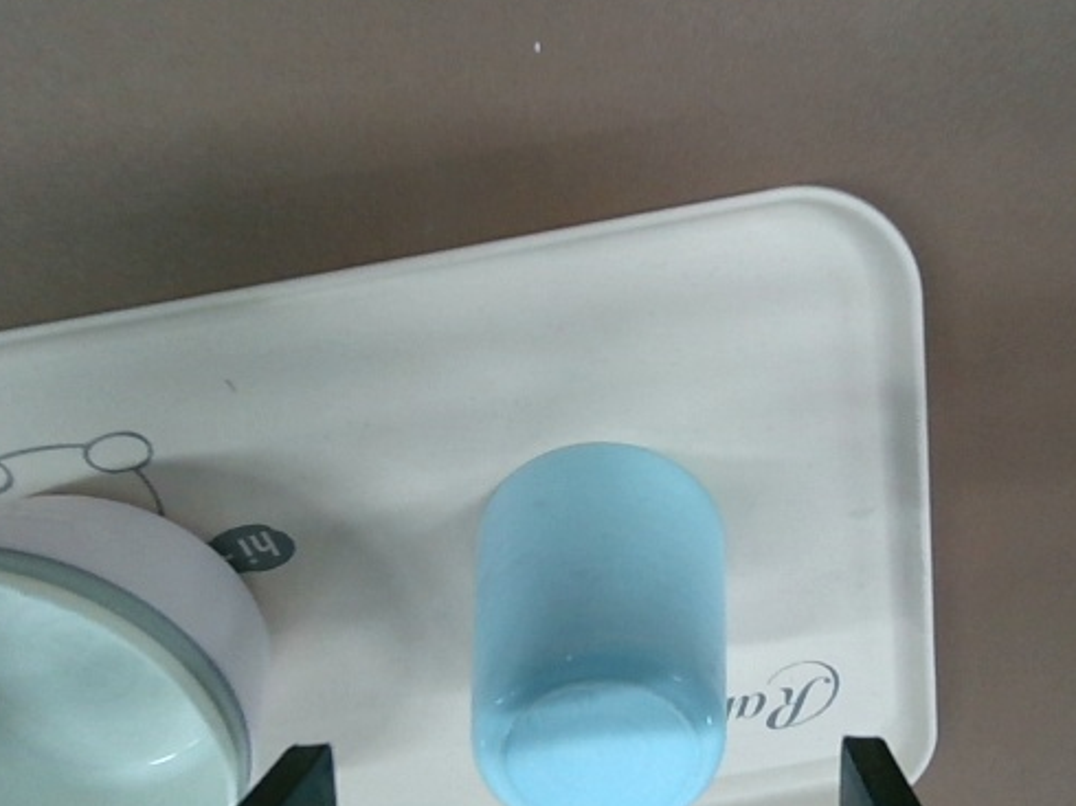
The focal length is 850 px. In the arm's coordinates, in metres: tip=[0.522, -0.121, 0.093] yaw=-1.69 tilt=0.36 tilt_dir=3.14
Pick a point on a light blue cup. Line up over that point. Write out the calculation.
Light blue cup: at (602, 576)
Where the gripper would land: (592, 714)
Error right in the image ≈ 0.003 m
Error up in the image ≈ 0.012 m
Image right, in the arm's axes = (cos(yaw), sin(yaw)) = (cos(-1.69), sin(-1.69)) = (-0.119, -0.993)
Image up, in the arm's axes = (-sin(yaw), cos(yaw)) = (0.993, -0.119)
Move = error right × image right + error up × image up = 0.003 × (-0.119, -0.993) + 0.012 × (0.993, -0.119) = (0.012, -0.004) m
New position = tip + move = (0.522, -0.121) + (0.012, -0.004) = (0.534, -0.125) m
Length of the move = √(0.012² + (-0.004)²) = 0.013 m
Lined up already (within 0.02 m)? 0.013 < 0.02, so yes
